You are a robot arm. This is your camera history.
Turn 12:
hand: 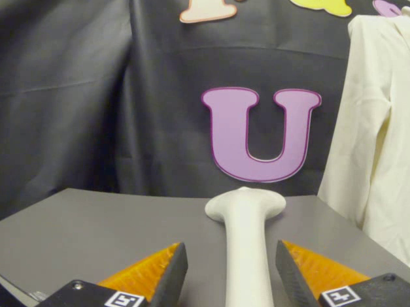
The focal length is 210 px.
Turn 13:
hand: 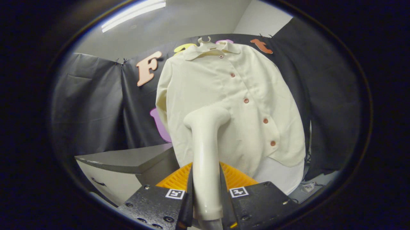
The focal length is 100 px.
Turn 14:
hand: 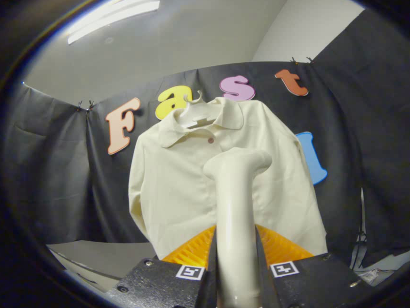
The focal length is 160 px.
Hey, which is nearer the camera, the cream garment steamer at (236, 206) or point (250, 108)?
The cream garment steamer at (236, 206) and point (250, 108) differ in depth, and the closer of them is the cream garment steamer at (236, 206).

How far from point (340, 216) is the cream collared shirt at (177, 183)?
The vector from the cream collared shirt at (177, 183) to point (340, 216) has a length of 806 millimeters.

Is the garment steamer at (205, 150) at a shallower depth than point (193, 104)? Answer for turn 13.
yes

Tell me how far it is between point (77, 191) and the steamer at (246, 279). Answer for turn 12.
In the real scene, point (77, 191) and the steamer at (246, 279) are separated by 384 millimeters, point to point.

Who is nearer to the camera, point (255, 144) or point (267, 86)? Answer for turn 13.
Of point (255, 144) and point (267, 86), nearest the camera position is point (255, 144).

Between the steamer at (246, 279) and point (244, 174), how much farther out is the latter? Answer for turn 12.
Behind the steamer at (246, 279), at a greater camera distance, sits point (244, 174), by 478 millimeters.

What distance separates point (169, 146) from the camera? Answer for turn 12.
The distance from the camera to point (169, 146) is 614 millimeters.

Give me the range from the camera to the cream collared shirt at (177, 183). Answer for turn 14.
The distance from the camera to the cream collared shirt at (177, 183) is 343 millimeters.

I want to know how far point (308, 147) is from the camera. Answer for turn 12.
The depth of point (308, 147) is 515 millimeters.

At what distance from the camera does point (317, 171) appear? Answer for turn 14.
Point (317, 171) sits 587 millimeters from the camera.

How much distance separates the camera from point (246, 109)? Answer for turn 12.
From where the picture was taken, point (246, 109) is about 552 millimeters away.

